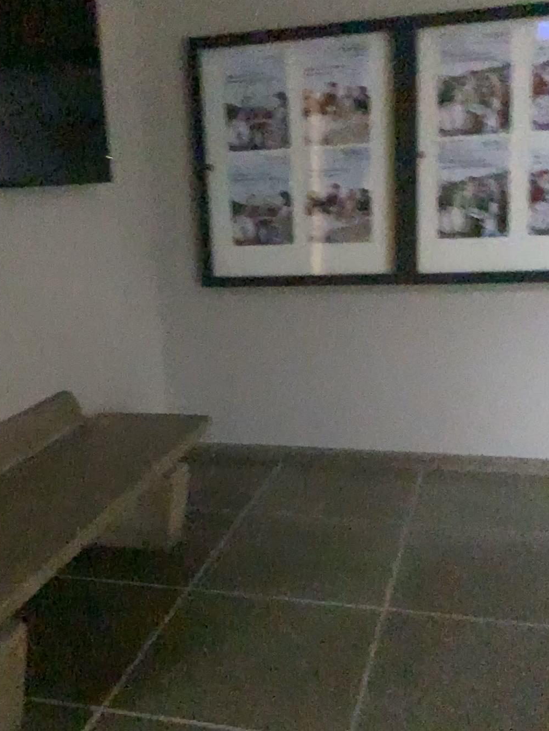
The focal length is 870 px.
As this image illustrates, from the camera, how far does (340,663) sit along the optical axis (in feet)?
8.34

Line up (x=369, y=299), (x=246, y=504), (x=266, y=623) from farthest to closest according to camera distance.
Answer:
1. (x=369, y=299)
2. (x=246, y=504)
3. (x=266, y=623)

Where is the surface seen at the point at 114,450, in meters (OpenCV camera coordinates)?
(-0.57, 0.30, 3.08)

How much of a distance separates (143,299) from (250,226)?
2.01ft

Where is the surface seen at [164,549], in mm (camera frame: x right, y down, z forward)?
(-420, 700, 3302)

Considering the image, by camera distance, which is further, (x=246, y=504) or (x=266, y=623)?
(x=246, y=504)

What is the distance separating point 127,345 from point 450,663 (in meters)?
2.07

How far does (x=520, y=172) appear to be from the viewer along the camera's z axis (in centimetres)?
373

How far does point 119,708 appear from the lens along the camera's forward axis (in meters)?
2.35

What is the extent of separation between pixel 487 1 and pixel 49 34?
5.91 feet

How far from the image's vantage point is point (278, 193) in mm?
4043

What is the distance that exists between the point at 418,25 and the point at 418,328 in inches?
51.6

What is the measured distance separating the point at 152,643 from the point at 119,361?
5.01 ft

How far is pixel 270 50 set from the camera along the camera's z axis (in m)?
3.89

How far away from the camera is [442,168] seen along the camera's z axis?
3815 mm

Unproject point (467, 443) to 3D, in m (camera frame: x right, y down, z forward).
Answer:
(0.89, 0.36, 4.07)

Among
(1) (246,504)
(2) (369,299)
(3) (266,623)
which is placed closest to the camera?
(3) (266,623)

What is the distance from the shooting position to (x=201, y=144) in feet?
13.4

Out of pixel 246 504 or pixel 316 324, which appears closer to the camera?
pixel 246 504

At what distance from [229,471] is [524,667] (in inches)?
75.6

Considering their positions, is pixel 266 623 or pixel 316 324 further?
pixel 316 324

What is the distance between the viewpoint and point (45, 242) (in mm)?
3226

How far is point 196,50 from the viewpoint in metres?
3.98
